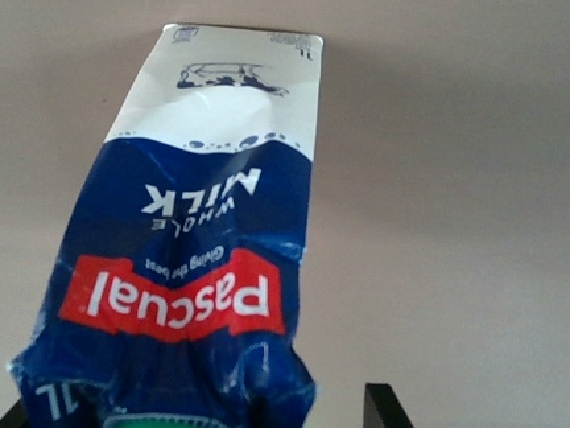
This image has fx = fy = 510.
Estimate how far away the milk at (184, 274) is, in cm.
11.4
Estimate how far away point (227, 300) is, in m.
0.109
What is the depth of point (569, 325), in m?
0.346
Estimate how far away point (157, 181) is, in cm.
14.2
